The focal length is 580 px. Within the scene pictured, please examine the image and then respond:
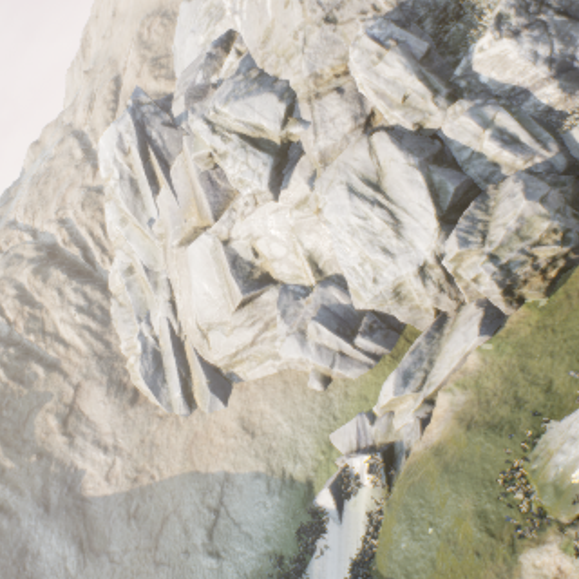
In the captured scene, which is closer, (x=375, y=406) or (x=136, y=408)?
(x=375, y=406)

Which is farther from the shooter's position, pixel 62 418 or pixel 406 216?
pixel 62 418

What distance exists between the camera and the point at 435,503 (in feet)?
53.9

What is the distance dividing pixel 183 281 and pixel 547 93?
17.2 metres

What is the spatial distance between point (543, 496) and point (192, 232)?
1911cm

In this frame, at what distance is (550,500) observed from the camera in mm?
13553

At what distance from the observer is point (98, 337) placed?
34.8 m

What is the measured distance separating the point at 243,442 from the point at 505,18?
1829cm

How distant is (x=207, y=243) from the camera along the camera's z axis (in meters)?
27.4

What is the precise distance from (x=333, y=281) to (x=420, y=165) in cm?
598

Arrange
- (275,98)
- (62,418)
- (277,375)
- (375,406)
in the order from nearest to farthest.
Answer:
(375,406) → (275,98) → (277,375) → (62,418)

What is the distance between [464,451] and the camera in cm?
1656

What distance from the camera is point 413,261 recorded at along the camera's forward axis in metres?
19.9

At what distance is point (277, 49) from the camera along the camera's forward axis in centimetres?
2404

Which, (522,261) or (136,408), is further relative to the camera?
(136,408)

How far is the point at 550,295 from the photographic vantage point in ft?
57.7

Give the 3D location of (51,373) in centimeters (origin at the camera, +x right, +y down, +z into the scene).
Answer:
(-1535, 542, 3538)

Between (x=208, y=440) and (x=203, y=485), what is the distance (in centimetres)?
202

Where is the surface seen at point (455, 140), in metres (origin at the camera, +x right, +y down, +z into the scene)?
(5.18, -4.91, 19.91)

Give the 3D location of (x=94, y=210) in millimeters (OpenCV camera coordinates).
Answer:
(-14137, -5681, 39737)

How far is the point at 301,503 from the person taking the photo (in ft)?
70.5

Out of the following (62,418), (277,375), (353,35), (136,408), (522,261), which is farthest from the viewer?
(62,418)

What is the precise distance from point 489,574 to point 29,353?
1276 inches
